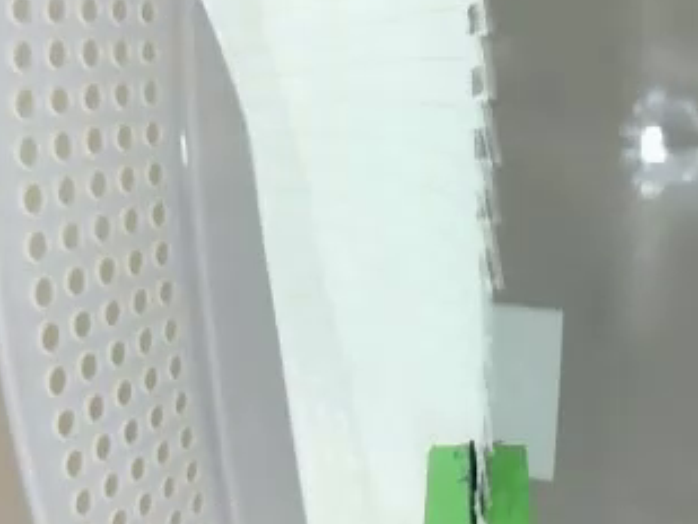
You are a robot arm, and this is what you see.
How far back from the lens is the basket near (x=86, y=206)?
=> 8.6 inches
What is the true 3D distance from pixel (x=683, y=172) to the basket near (x=86, y=206)?
=> 6.2 inches
Order pixel (x=599, y=520) and pixel (x=208, y=333) by distance to the camera: which is closest?
=> pixel (x=599, y=520)
